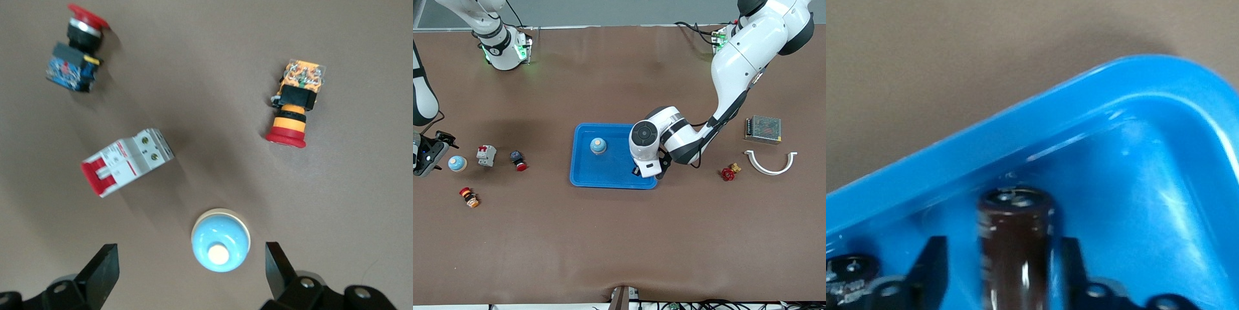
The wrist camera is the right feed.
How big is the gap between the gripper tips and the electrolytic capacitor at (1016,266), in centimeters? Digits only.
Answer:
3.6
